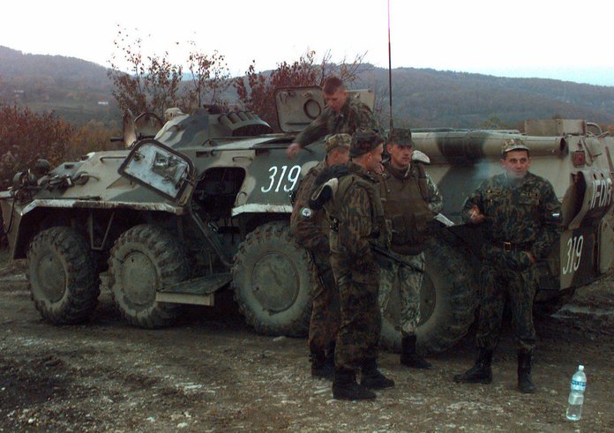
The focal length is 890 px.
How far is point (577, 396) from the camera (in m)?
5.219
